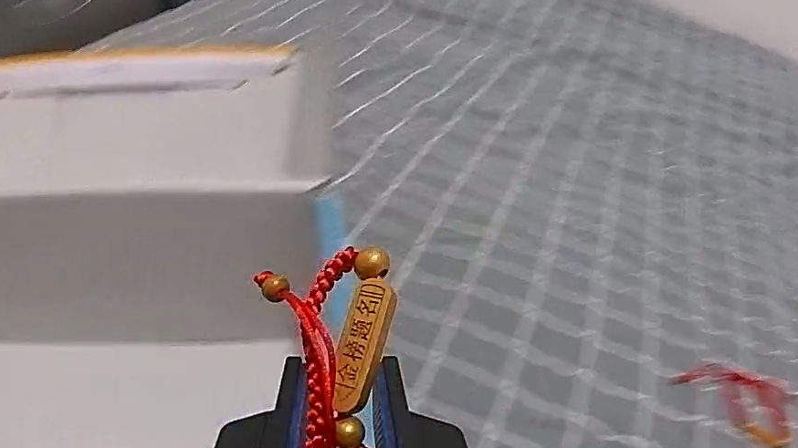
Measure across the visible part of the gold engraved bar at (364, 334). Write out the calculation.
Physical size ≈ 3.0 cm
Edge pixels: (342, 414), (380, 278)
Size in pixels = √((380 − 342)² + (414 − 278)²) = 141 px
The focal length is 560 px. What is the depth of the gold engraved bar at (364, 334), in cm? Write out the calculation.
Depth = focal length × physical size / size in pixels = 560 × 3.0 / 141 = 11.9 cm
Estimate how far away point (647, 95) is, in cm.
75.4
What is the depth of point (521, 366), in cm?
35.6
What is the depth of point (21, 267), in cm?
28.9
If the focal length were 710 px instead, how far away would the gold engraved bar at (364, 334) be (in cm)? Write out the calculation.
Depth = focal length × physical size / size in pixels = 710 × 3.0 / 141 = 15.1 cm
